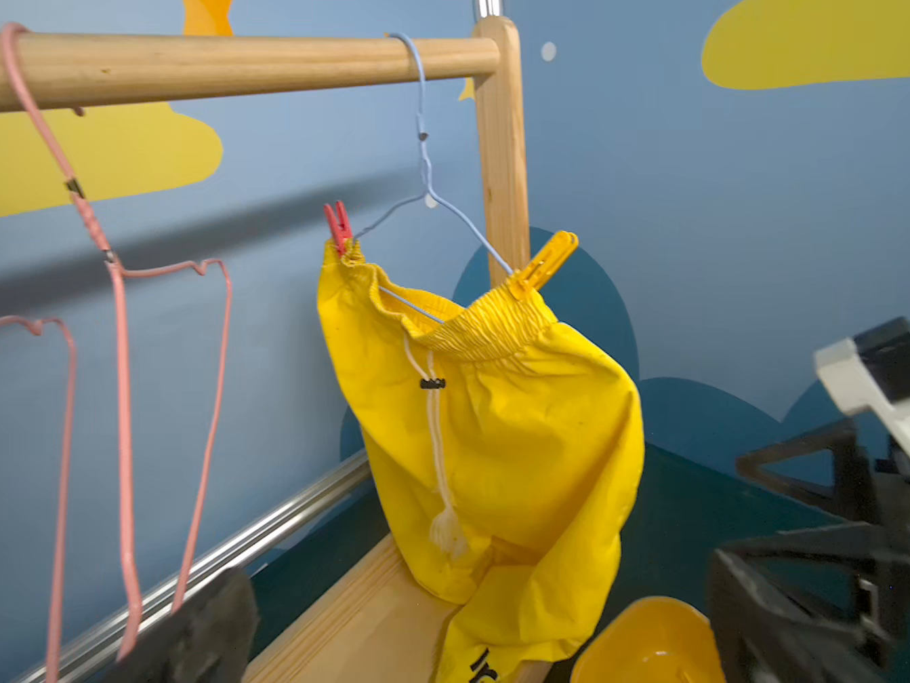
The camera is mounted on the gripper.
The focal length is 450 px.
If the red clothespin seen at (337, 226) were nudged slightly rightward in the image, would it get farther sideways from the yellow clothespin seen at (547, 266)?
No.

Would it be false to say the yellow clothespin seen at (547, 266) is to the right of the red clothespin seen at (337, 226) from the camera's view?
No.

